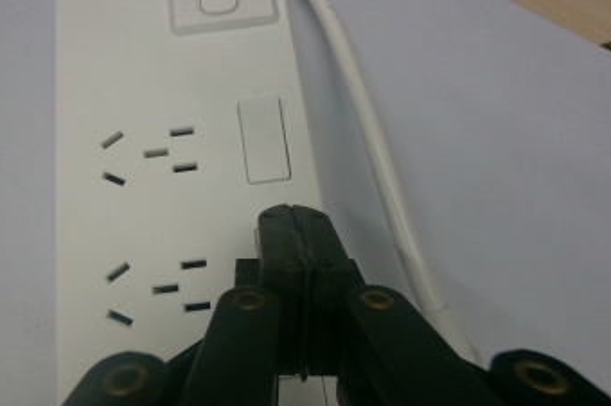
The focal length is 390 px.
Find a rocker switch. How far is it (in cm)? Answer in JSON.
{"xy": [263, 141], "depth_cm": 12.6}
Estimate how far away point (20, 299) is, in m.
0.142
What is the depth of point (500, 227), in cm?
14.0
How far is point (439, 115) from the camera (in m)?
0.152
